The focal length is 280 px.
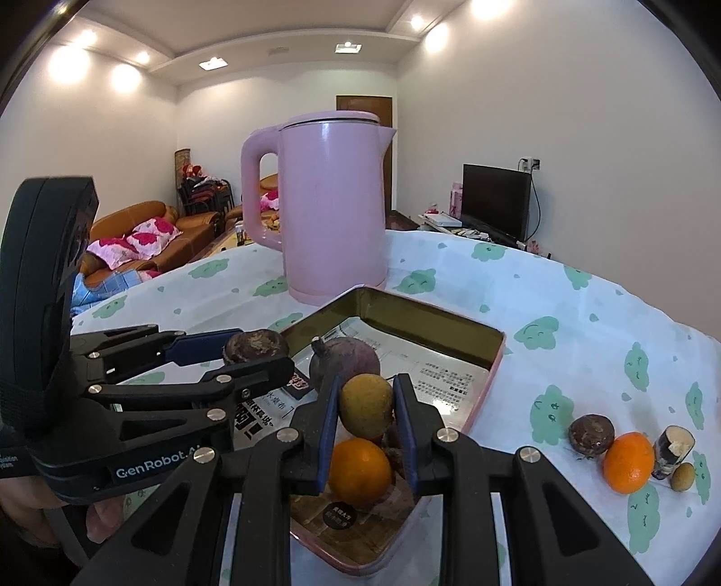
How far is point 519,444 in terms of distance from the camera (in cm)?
16.1

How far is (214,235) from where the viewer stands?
280.3 centimetres

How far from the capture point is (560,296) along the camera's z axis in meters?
0.283

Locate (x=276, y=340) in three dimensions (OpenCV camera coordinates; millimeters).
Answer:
(-53, 18, 161)

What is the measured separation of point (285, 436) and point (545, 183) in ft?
6.057

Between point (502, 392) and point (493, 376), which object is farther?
point (502, 392)

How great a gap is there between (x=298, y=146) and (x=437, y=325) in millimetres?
239

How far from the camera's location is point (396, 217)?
3.858 metres

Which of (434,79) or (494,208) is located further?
(434,79)

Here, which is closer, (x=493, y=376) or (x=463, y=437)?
(x=463, y=437)

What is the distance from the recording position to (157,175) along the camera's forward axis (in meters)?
2.691

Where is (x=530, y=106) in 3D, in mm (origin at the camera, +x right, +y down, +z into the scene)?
(1077, -1322, 1176)

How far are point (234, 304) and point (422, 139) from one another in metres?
3.378

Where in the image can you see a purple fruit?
[345,361]

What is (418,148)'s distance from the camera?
3.014 m

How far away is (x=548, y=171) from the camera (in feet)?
4.076

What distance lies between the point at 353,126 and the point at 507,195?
1.672 meters

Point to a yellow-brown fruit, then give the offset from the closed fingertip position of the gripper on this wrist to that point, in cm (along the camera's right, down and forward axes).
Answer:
[365, 406], offset (0.0, 0.1, -2.3)

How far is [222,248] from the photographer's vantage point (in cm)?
158.8
